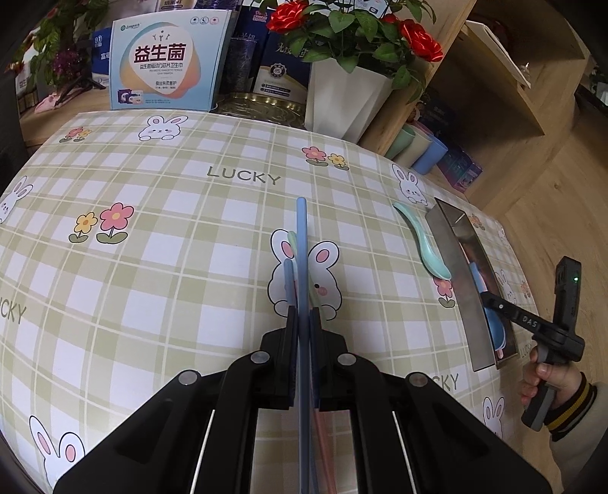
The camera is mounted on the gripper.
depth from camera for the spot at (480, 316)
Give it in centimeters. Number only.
22.5
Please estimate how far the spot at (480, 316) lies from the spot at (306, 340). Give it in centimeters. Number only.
25.1
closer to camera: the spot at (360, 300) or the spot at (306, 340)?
spot at (306, 340)
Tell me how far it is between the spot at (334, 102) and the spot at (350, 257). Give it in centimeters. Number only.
29.2
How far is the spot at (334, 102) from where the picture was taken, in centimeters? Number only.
35.3
